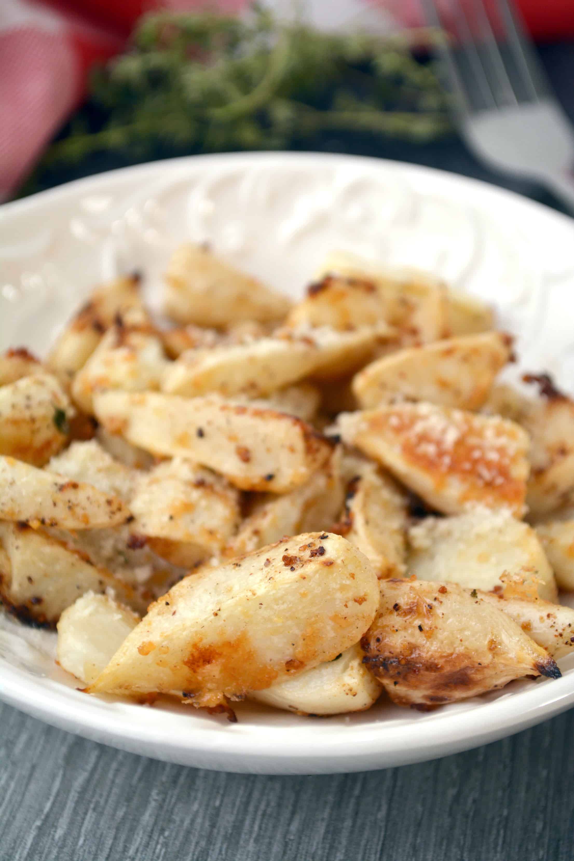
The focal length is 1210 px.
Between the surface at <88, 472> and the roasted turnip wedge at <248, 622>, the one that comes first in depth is the roasted turnip wedge at <248, 622>.
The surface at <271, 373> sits 29cm from the camera.
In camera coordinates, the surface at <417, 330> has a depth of 32cm.
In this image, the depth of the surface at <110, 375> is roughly 29cm.
